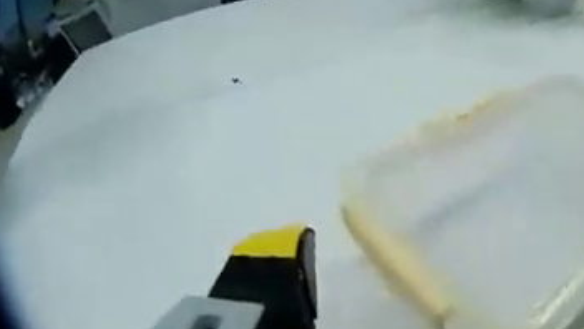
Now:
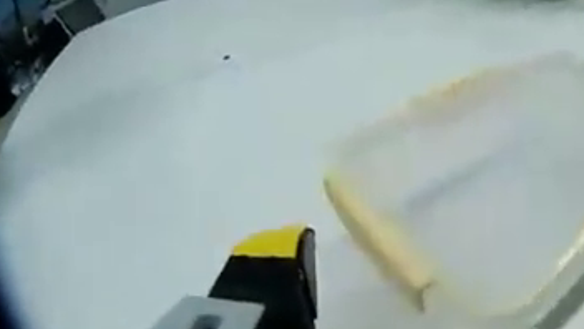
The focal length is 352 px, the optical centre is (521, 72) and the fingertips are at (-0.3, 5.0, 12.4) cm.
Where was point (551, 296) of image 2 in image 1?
[564, 317]
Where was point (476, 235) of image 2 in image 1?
[489, 256]
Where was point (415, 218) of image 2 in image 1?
[426, 238]
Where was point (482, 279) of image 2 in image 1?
[495, 299]
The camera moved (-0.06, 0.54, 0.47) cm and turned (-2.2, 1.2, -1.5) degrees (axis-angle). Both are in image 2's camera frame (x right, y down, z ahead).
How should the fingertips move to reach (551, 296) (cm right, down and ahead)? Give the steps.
Same point in image 1: (564, 317)
Lens distortion: too large to triangulate
Depth ≈ 14.9 cm
Right of the camera ≈ 1.5 cm
Down from the camera ≈ 11.1 cm
Offset = (right, down, depth) - fingertips = (1.5, 11.1, 14.9) - (-0.3, 5.0, 12.4) = (1.8, 6.1, 2.5) cm
Between the fingers? no
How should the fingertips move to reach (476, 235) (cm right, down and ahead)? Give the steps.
Same point in image 1: (489, 256)
Lens distortion: too large to triangulate
Depth ≈ 18.1 cm
Right of the camera ≈ -2.5 cm
Down from the camera ≈ 9.1 cm
Offset = (right, down, depth) - fingertips = (-2.5, 9.1, 18.1) - (-0.3, 5.0, 12.4) = (-2.2, 4.1, 5.7) cm
Between the fingers? no
